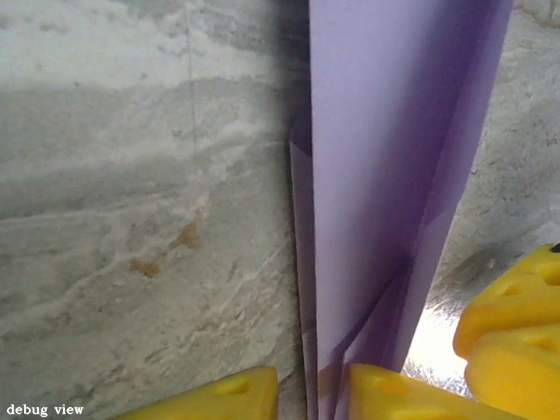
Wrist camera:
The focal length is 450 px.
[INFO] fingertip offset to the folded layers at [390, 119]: 0.016 m to the right; 0.051 m up; 0.022 m forward
